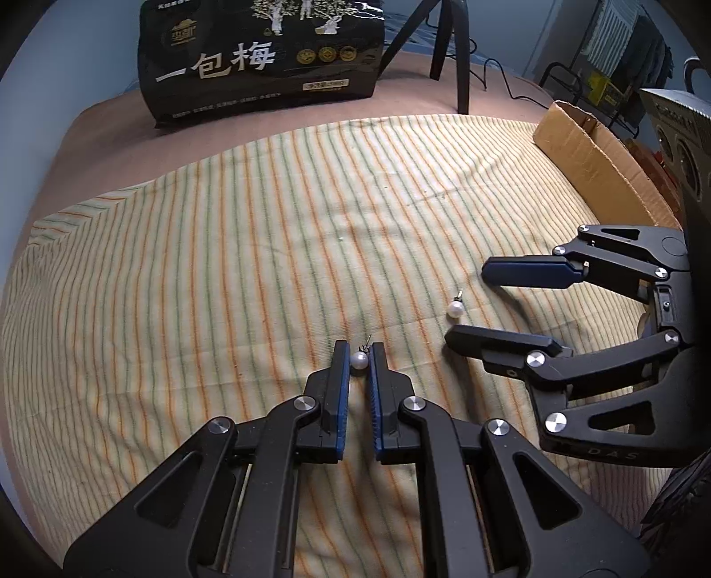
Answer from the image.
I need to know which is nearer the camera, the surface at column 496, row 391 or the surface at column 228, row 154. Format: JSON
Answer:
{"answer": "surface at column 496, row 391"}
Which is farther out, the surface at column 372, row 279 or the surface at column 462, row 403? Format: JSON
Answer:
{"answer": "surface at column 372, row 279"}
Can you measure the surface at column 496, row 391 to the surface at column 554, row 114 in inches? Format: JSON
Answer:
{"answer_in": 11.4}
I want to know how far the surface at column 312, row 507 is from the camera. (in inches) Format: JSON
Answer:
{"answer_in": 3.4}
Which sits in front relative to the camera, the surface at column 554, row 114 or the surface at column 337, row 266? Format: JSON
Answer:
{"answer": "surface at column 337, row 266"}
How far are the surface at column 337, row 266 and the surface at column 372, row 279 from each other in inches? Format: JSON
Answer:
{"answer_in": 0.8}
